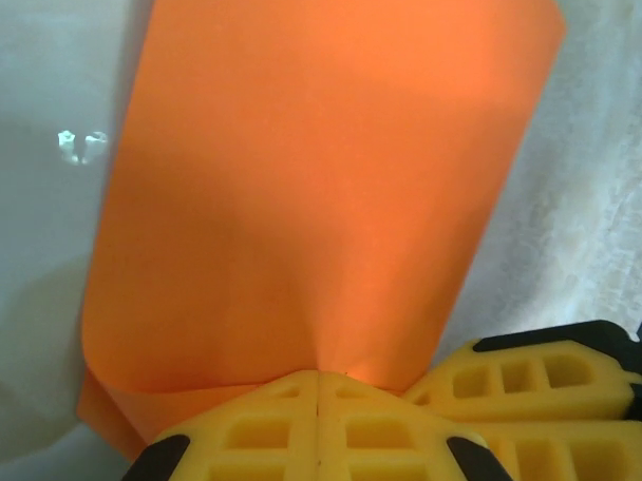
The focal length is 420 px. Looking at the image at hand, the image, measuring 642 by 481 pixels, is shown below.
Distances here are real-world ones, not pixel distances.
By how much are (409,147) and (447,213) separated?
0.027 m

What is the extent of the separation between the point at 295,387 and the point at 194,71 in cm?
6.0

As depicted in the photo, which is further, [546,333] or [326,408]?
[546,333]

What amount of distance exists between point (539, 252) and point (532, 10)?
0.302 ft

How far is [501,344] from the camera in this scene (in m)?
0.112

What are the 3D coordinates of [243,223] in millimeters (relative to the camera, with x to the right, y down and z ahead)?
(-14, -3, 73)

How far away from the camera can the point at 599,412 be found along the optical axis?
0.278ft

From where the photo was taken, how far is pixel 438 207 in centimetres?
11.1

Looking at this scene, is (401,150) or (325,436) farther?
(401,150)

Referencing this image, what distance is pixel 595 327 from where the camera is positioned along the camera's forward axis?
0.337 ft

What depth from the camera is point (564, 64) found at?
141mm

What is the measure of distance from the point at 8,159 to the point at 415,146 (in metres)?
0.078

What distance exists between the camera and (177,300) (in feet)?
0.226

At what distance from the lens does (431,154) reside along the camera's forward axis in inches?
4.05

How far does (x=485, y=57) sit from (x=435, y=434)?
0.092 metres

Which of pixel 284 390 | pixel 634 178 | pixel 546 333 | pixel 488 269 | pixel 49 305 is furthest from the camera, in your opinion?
pixel 634 178

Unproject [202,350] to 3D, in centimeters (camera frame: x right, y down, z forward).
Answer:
(-2.1, 2.0, 7.5)

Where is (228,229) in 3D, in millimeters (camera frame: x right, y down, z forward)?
(-16, -2, 71)

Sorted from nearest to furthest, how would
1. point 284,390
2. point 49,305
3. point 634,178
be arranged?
point 49,305 → point 284,390 → point 634,178

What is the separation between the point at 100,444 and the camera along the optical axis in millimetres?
65

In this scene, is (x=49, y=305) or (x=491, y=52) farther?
(x=491, y=52)

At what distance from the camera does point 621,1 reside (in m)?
0.160

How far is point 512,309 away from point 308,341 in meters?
0.108
